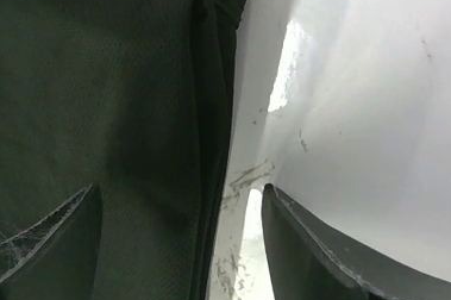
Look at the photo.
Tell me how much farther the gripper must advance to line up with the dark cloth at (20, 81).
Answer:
5.2 cm
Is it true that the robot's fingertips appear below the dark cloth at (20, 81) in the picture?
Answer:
Yes
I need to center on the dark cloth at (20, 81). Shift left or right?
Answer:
Left
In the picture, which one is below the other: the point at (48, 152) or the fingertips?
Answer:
The fingertips
